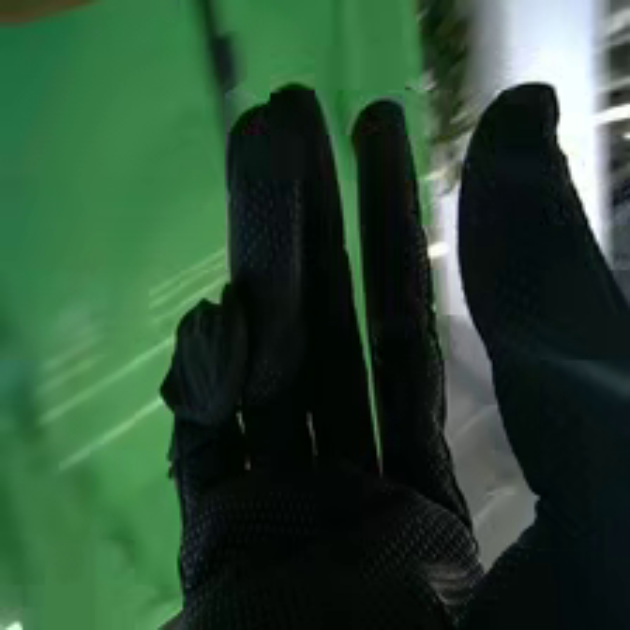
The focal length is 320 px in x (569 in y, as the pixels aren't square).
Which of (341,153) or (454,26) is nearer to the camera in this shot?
(341,153)

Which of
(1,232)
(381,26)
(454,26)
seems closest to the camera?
(1,232)

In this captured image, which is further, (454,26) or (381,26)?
(454,26)

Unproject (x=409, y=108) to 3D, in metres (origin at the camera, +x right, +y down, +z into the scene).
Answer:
(0.376, -0.474, 1.306)

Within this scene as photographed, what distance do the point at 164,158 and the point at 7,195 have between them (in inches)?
16.62

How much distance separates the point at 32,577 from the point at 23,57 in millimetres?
889

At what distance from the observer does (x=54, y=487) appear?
3.280ft

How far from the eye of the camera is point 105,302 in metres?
1.000

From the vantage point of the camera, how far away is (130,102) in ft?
3.195

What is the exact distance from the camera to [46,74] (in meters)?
0.904

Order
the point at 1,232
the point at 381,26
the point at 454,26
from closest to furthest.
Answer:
1. the point at 1,232
2. the point at 381,26
3. the point at 454,26

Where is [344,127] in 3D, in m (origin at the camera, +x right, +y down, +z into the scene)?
(0.104, -0.408, 1.247)

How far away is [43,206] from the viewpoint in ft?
3.066

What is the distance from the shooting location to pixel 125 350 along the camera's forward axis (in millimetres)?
1030

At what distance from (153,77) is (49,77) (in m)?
0.272

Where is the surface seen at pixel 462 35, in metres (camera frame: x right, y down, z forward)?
(1.021, -1.102, 2.227)

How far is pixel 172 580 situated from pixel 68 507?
35.8cm

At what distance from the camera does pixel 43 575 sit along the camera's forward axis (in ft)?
3.330

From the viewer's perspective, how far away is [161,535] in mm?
1104

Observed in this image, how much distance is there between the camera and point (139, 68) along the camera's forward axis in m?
0.971

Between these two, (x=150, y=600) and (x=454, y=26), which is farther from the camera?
(x=454, y=26)

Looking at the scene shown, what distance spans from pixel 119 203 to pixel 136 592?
0.739 m

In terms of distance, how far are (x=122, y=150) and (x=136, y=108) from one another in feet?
0.281
